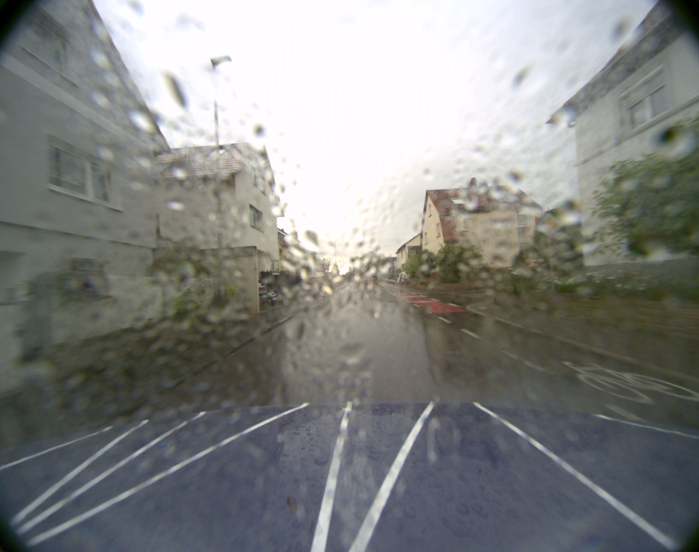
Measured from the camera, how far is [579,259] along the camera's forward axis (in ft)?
31.7

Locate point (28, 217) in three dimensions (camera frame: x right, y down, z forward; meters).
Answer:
(-6.42, -1.21, 4.89)

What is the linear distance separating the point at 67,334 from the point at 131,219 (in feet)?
15.7

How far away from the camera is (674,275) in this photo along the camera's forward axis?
247 inches

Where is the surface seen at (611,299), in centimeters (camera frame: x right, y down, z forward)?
(682, 53, 642)

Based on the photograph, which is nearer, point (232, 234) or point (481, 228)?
point (232, 234)

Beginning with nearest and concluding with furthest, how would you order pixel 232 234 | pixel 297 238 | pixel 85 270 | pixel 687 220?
pixel 687 220
pixel 85 270
pixel 232 234
pixel 297 238

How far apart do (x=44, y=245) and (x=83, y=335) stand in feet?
9.94

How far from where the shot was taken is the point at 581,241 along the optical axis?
945cm

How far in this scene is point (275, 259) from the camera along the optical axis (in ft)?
60.2

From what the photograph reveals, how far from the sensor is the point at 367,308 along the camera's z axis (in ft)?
41.4

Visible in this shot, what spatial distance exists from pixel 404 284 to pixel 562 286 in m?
28.6

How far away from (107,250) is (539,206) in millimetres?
29251

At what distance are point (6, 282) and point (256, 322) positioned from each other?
6.30 metres

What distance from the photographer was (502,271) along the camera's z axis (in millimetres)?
20636

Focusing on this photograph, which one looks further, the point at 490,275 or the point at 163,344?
the point at 490,275

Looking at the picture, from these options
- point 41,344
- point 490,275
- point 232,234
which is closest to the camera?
point 41,344

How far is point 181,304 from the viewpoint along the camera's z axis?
5.92 meters

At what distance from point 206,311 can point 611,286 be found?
10976 mm

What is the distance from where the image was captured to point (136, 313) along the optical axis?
4.84 m

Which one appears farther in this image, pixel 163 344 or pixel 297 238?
pixel 297 238

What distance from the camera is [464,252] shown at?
19699 mm

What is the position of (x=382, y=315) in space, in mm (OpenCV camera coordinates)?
(1299, 1534, 10195)
